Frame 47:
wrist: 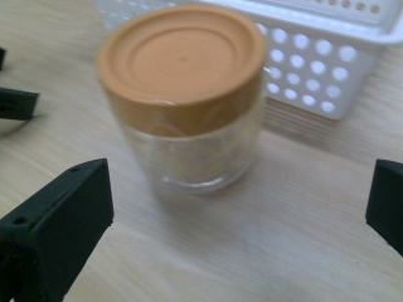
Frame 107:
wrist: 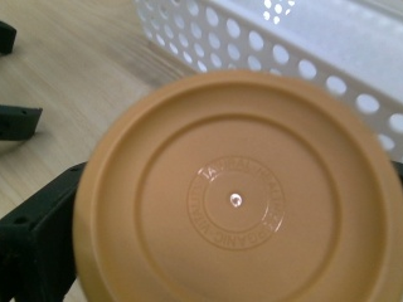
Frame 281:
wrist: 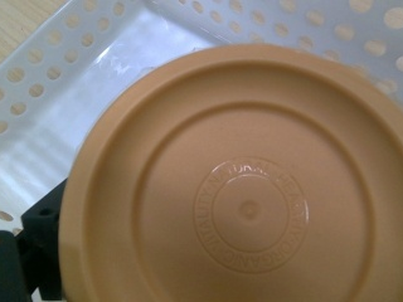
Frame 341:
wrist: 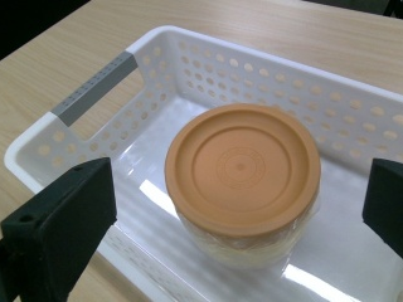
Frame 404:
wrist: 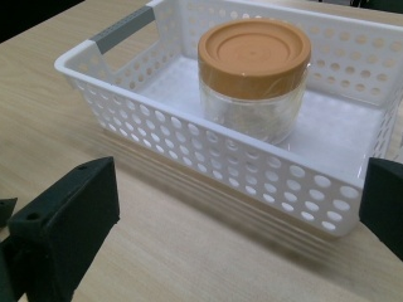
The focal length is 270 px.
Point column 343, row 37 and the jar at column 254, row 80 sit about 132 mm from each other.
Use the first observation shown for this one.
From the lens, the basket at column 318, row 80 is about 179 mm away.
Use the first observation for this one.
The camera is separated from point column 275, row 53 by 182 mm.
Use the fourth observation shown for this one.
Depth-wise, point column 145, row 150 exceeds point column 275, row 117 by 115 mm.
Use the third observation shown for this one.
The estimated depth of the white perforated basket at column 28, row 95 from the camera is 159 mm.
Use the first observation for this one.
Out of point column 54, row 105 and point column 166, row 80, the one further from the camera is point column 54, row 105.
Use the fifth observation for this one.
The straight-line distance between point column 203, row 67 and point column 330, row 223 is 132 mm.
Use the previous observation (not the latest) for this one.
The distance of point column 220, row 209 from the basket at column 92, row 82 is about 154 mm.
